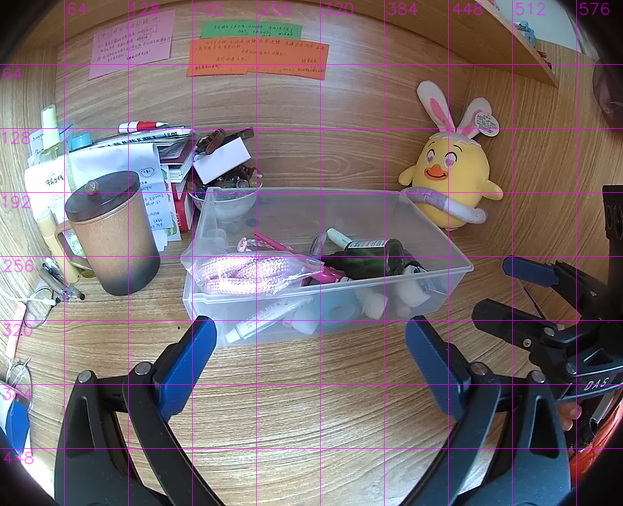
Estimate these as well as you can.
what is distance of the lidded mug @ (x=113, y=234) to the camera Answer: 0.163 m
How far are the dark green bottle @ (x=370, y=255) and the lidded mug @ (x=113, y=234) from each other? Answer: 0.242 m
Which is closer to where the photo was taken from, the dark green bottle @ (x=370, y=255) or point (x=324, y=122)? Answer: the dark green bottle @ (x=370, y=255)
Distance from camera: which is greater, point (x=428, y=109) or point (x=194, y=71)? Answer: point (x=428, y=109)
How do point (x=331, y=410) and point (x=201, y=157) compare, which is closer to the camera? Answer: point (x=331, y=410)
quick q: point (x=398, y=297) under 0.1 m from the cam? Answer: no
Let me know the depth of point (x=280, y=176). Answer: 0.391 m
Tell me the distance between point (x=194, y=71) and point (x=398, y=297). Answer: 0.389 m
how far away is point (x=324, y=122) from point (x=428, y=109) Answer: 0.205 m
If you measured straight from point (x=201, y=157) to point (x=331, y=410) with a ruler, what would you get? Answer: 0.310 m
